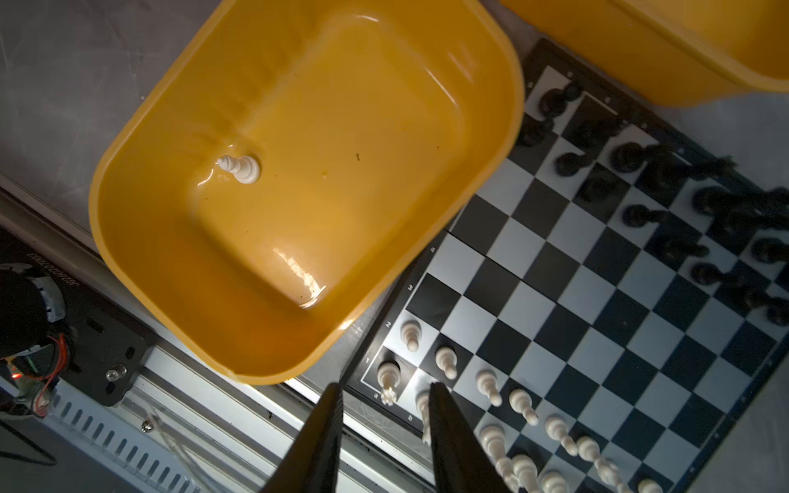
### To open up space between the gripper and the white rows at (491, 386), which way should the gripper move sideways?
Left.

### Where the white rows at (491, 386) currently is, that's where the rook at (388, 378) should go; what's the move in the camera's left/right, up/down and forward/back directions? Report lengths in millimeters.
75 millimeters right / 5 millimeters down / 2 millimeters back.

